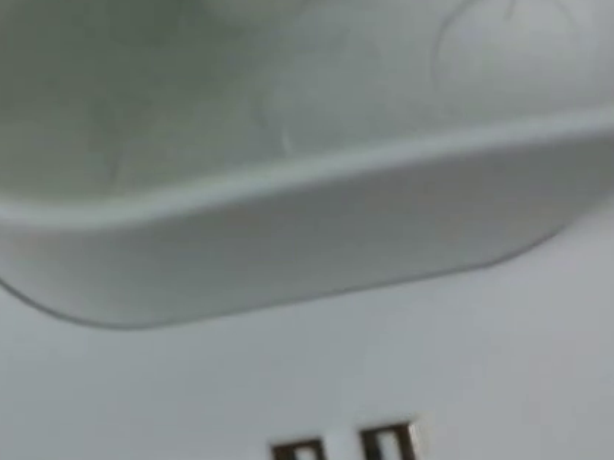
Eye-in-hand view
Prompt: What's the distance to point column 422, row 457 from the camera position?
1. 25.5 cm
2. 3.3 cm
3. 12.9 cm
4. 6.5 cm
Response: 3

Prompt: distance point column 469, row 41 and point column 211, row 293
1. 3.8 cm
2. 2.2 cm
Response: 1

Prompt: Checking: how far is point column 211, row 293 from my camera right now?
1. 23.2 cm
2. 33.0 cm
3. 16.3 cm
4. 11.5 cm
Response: 4

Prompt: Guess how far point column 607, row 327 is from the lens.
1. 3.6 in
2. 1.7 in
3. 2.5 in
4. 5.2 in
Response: 4

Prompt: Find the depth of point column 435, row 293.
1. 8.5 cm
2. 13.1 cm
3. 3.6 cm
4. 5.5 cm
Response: 2

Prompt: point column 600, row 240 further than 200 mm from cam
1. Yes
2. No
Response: 2

